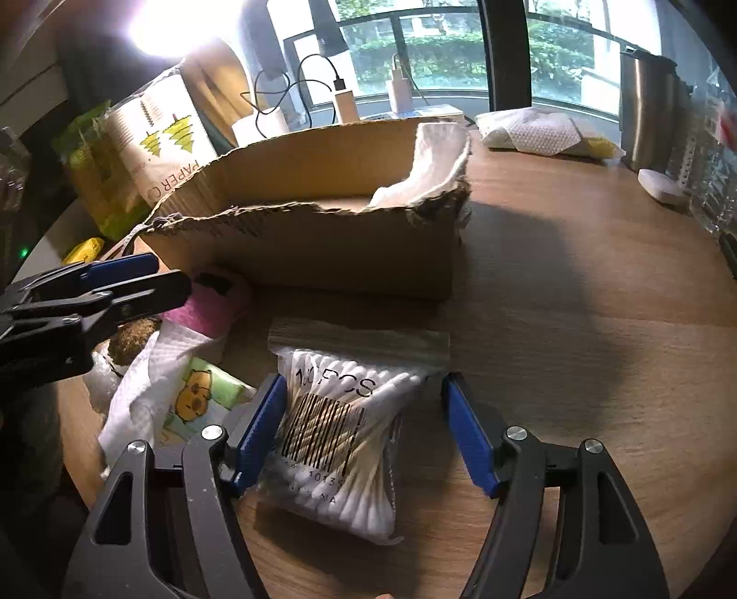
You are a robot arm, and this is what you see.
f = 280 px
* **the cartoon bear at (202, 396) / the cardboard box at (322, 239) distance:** 0.098 m
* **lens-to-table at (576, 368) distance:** 0.110 m
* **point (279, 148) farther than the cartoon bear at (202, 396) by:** 0.114 m
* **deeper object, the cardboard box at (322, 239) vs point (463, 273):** Point (463, 273)
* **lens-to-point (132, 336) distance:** 0.133 m
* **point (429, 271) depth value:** 0.136 m
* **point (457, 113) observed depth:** 0.317 m
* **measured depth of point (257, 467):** 0.074 m
